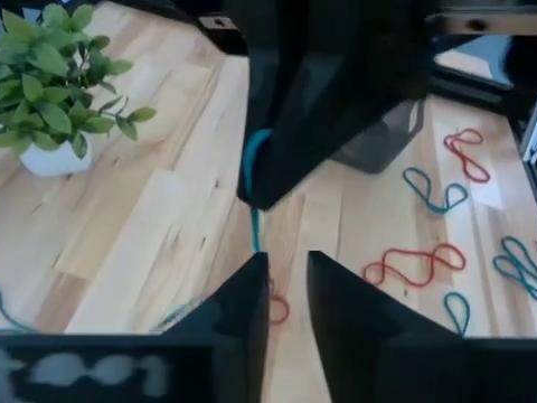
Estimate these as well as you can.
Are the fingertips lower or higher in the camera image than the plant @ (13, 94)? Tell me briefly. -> The fingertips are lower in the camera image.
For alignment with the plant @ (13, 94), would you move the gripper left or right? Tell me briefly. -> The plant @ (13, 94) lies to the gripper's left.
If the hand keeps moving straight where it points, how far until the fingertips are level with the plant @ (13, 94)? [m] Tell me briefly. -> The along-axis distance from the fingertips to the plant @ (13, 94) works out to 0.193 metres.
